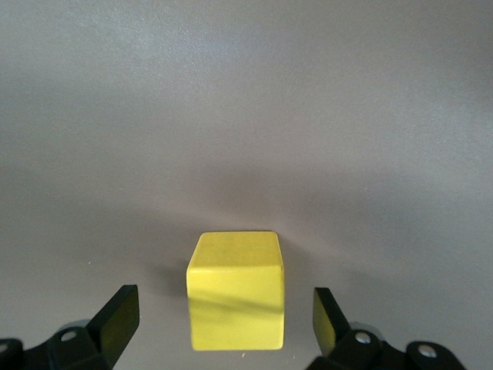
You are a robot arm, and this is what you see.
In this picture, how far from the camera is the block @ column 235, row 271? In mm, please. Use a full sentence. Seen from the camera, the block @ column 235, row 271 lies at a depth of 151 millimetres.
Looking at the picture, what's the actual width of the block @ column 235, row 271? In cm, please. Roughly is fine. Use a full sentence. The true width of the block @ column 235, row 271 is 5 centimetres.
